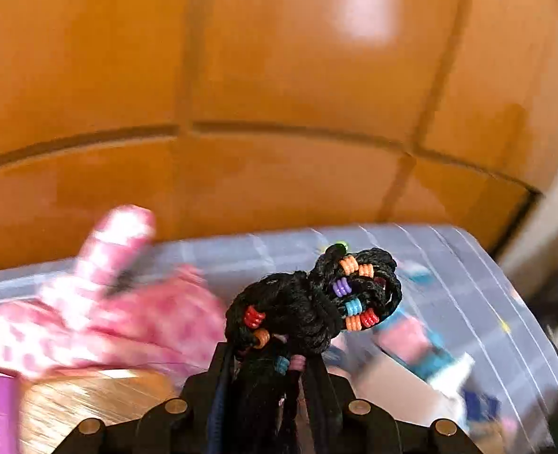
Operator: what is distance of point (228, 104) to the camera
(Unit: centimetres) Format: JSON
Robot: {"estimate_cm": 32.2}
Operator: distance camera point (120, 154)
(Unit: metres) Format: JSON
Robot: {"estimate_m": 0.303}
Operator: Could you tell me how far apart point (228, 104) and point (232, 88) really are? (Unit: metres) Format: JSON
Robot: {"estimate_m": 0.022}
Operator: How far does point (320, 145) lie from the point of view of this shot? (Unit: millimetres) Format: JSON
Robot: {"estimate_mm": 410}
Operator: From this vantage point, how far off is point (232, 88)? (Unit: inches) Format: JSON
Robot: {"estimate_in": 12.2}
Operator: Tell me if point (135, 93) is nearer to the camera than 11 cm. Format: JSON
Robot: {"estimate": false}
